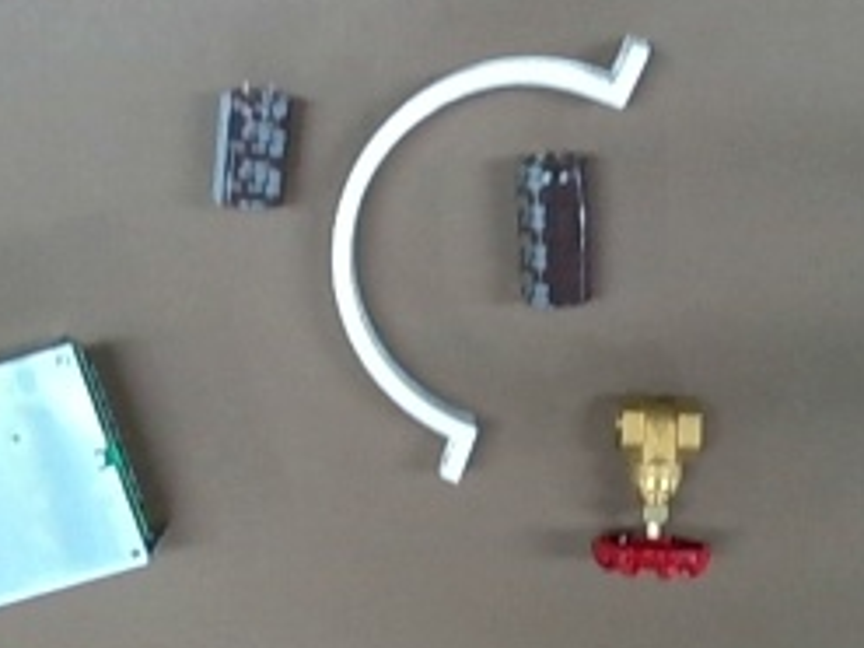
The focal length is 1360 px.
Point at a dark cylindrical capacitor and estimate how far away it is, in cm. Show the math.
Position in the image: (550, 176)
Edges: (552, 152), (557, 306)
Size in pixels = sqrt((557 - 552)**2 + (306 - 152)**2) = 154 px
True size ~ 6.3 cm
Depth = focal length * true size / size in pixels = 1360 * 6.3 / 154 = 55.6 cm
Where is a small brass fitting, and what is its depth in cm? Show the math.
Position in the image: (659, 429)
Edges: (659, 397), (659, 534)
Size in pixels = 534 - 397 = 137 px
True size ~ 5.8 cm
Depth = focal length * true size / size in pixels = 1360 * 5.8 / 137 = 57.6 cm
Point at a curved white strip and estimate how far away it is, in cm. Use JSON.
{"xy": [575, 78], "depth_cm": 54.3}
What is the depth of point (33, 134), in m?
0.574
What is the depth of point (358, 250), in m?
0.582
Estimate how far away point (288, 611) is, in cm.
61.4
